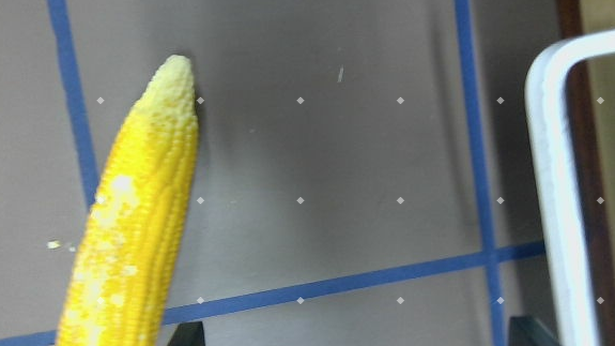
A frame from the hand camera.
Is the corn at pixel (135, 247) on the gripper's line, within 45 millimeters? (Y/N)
N

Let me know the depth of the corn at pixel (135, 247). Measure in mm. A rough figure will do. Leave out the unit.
256

